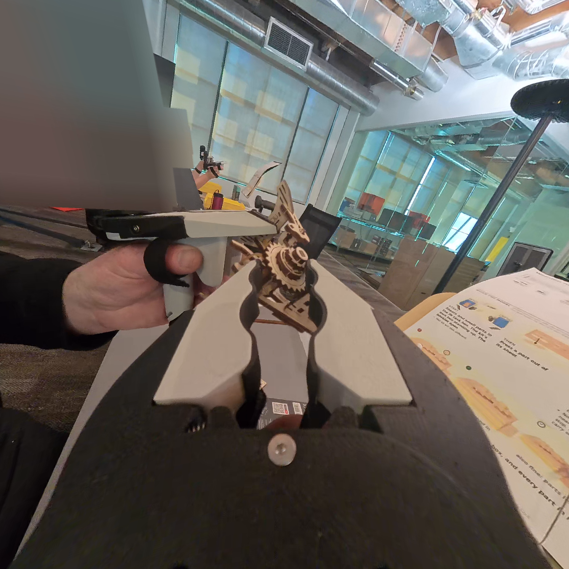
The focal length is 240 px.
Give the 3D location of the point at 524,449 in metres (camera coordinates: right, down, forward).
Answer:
(0.273, 0.189, 0.272)

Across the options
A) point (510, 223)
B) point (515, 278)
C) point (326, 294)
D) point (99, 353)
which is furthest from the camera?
point (510, 223)

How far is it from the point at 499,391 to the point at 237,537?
416mm

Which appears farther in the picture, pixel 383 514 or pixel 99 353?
pixel 99 353

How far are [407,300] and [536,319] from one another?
3.166 meters

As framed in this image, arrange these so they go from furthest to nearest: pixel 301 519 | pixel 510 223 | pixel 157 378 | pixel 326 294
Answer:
pixel 510 223
pixel 326 294
pixel 157 378
pixel 301 519

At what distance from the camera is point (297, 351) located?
0.664m

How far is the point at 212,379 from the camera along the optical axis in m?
0.067

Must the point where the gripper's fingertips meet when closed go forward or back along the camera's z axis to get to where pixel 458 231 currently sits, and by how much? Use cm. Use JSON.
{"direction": "forward", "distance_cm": 418.2}

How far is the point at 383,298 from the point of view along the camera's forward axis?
3.499 metres

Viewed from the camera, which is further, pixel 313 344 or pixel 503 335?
pixel 503 335

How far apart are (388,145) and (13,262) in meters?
6.058

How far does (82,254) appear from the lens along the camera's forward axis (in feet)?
6.755

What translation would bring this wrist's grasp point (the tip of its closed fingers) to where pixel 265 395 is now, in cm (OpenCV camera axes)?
(-3.9, 24.0, 33.1)

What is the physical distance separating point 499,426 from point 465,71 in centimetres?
401.7

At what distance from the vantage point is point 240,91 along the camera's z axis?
417.4 centimetres

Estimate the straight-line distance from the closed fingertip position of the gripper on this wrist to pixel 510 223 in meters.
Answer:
5.158

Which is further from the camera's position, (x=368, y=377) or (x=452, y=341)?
(x=452, y=341)

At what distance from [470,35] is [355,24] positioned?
1.110 metres

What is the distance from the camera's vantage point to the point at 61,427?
90.4cm

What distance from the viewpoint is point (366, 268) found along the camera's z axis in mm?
4805

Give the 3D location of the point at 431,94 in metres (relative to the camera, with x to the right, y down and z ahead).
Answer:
(2.027, -2.630, 3.303)

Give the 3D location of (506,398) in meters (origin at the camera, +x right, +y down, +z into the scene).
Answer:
(0.287, 0.148, 0.309)

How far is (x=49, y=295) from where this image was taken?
21.3 centimetres

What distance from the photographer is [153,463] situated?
0.047m

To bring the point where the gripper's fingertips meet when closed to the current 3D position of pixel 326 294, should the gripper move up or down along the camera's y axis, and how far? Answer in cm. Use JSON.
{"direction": "down", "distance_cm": 1.9}

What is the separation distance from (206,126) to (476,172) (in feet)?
15.949
